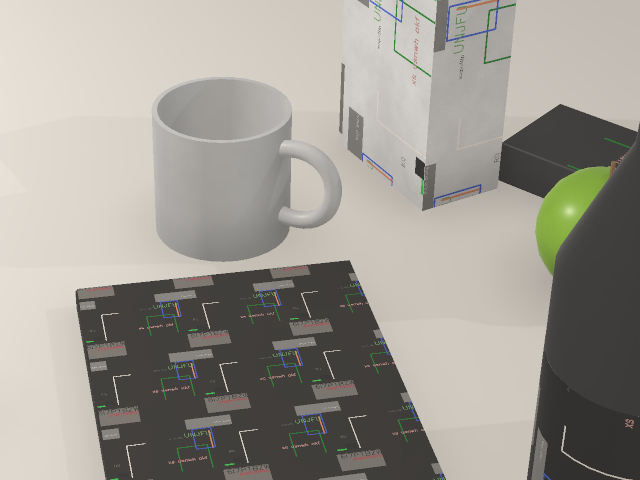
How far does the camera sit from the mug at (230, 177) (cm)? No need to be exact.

87 cm

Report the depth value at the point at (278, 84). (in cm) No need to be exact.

108 cm

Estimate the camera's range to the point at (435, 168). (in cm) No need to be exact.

93 cm

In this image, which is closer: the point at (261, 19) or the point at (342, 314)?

the point at (342, 314)

